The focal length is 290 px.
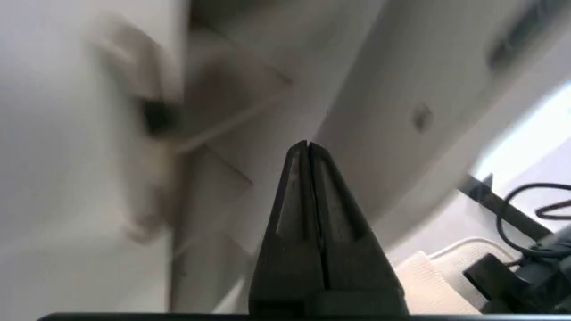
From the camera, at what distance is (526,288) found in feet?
0.821

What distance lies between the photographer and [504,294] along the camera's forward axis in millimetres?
259

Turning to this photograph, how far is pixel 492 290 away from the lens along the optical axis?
268 mm

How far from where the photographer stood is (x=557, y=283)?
243 mm

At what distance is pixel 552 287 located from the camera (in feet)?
0.795
